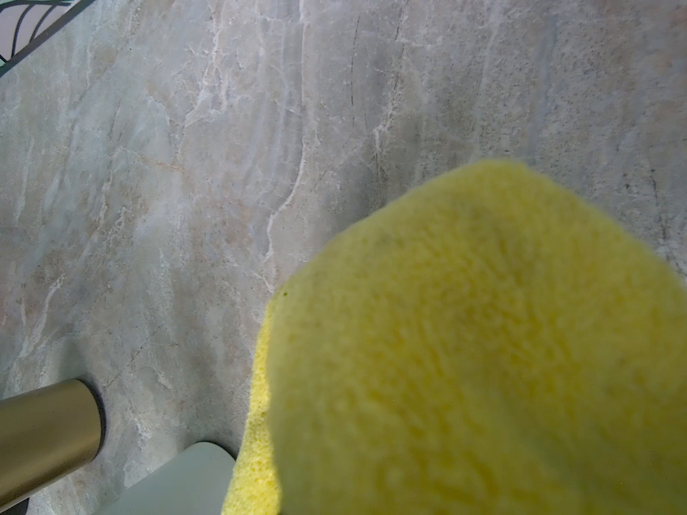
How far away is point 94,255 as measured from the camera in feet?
0.806

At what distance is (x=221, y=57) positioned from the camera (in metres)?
0.199

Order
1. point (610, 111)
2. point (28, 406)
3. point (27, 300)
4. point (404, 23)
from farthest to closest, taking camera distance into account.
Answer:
point (27, 300) → point (28, 406) → point (404, 23) → point (610, 111)

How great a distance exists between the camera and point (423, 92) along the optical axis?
14.9 cm

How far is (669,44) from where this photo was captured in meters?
0.112

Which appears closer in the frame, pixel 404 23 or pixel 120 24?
pixel 404 23

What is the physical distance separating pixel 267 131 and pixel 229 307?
0.109 m

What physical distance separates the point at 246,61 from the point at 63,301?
0.243m

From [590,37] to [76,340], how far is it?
1.276 feet

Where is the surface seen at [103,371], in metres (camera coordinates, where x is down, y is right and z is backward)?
(0.084, -0.190, -0.240)

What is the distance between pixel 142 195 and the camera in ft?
0.742

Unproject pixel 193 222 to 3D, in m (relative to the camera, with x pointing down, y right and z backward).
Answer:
(-0.023, -0.104, -0.207)

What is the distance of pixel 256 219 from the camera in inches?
7.37

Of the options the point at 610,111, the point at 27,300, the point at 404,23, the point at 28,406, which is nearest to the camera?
the point at 610,111

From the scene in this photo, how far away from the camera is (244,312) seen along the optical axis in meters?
0.190

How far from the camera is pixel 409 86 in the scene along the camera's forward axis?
0.152 metres

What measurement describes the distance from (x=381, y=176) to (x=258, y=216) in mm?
82

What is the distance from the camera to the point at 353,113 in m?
0.163

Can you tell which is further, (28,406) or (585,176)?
(28,406)

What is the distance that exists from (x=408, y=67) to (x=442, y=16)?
28 mm

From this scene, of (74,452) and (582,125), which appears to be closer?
(582,125)

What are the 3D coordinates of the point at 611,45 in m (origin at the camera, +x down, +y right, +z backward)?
(-0.086, 0.117, -0.119)

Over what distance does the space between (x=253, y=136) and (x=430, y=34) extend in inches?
4.57
